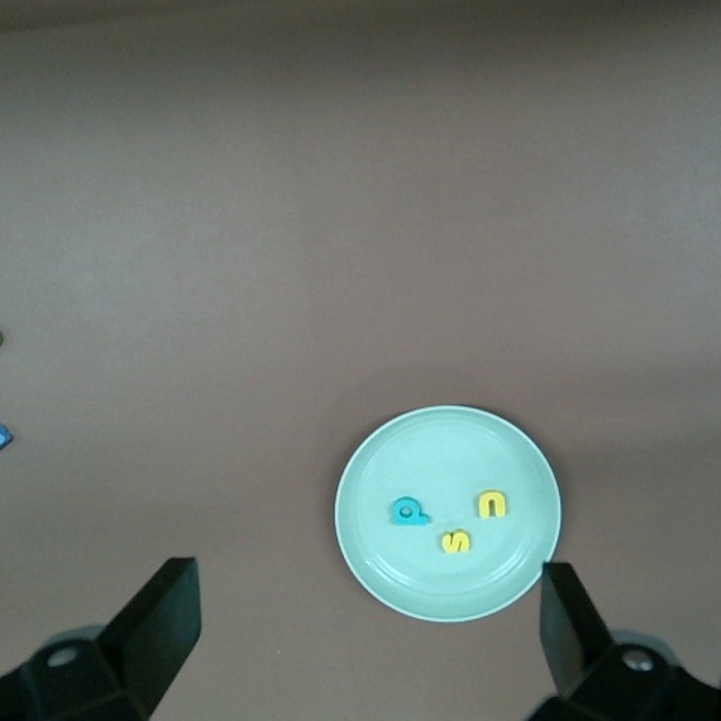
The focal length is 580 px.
Across, is the round mint-green plate bigger than 0.48 meters? Return JSON.

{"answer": false}

In this picture, how far from the camera is the round mint-green plate? In m, please. Return JSON.

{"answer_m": 0.533}

